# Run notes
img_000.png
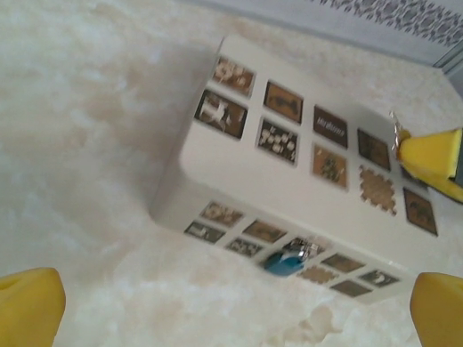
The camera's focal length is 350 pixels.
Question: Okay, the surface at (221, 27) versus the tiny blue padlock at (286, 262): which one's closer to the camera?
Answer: the tiny blue padlock at (286, 262)

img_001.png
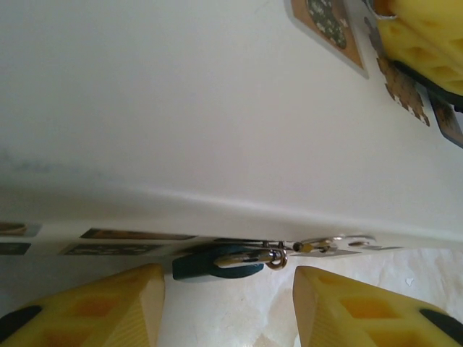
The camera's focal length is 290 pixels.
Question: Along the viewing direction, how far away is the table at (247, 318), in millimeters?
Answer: 131 mm

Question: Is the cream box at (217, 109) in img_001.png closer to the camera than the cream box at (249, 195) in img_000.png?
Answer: yep

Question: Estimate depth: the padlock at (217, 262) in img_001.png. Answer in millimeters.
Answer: 84 mm

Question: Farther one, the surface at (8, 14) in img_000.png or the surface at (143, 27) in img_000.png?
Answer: the surface at (143, 27) in img_000.png

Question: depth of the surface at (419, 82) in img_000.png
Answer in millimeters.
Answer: 691 mm

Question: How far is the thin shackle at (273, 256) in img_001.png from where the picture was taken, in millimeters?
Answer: 78 mm

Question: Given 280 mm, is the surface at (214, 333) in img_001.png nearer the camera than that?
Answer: yep

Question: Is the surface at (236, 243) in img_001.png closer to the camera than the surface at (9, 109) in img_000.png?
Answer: yep

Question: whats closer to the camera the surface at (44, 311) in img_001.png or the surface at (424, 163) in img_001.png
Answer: the surface at (44, 311) in img_001.png

